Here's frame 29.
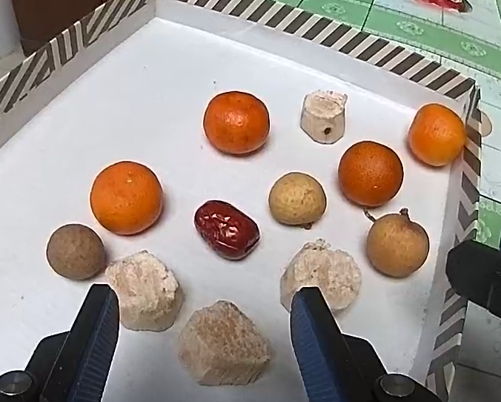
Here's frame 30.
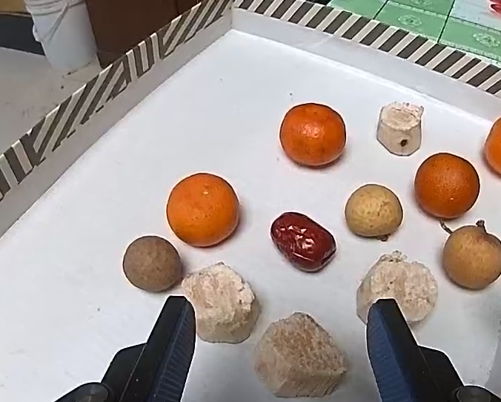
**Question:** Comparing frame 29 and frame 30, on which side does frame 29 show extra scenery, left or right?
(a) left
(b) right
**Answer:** b

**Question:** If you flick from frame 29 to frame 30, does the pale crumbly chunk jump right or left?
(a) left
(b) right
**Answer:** b

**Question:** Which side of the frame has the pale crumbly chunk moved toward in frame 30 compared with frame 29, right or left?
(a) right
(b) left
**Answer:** a

